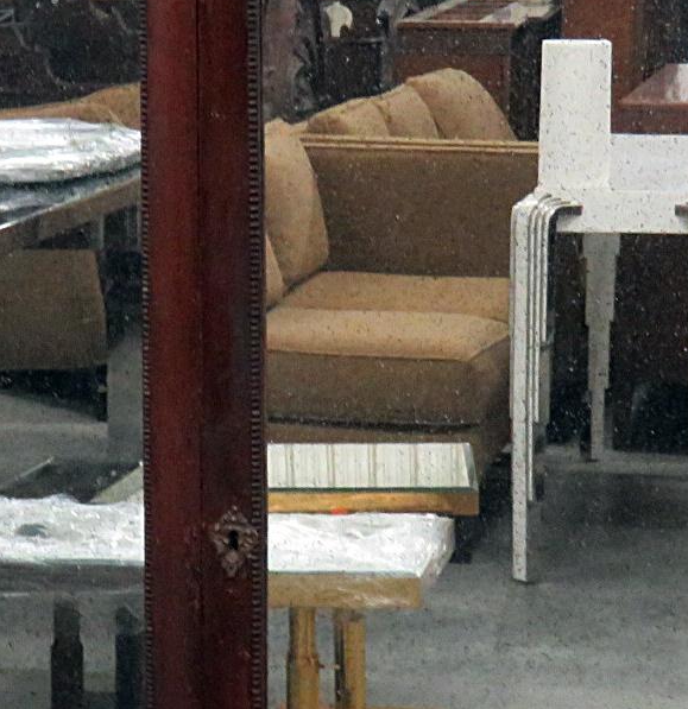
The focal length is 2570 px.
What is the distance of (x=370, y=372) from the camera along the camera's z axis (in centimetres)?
209

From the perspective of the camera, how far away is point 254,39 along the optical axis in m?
2.05

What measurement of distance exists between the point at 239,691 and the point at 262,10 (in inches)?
22.1

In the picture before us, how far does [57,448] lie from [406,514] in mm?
296

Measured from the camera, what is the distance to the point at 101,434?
83.7 inches

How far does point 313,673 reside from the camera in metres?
2.13

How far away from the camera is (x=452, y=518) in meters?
2.10

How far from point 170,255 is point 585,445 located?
368 millimetres

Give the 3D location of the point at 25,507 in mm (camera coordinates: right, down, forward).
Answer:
(-267, 128, 2144)

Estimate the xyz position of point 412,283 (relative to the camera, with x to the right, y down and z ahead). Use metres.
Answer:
(0.05, -0.06, 2.06)

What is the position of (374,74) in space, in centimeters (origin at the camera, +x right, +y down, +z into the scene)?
(2, -22, 203)

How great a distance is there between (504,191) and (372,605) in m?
0.36

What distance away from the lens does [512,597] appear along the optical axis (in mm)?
2097

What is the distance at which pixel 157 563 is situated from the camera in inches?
83.9

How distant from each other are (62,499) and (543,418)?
410mm

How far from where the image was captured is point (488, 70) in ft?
6.62

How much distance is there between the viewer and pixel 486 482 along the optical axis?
6.86ft

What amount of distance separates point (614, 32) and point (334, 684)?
22.8 inches
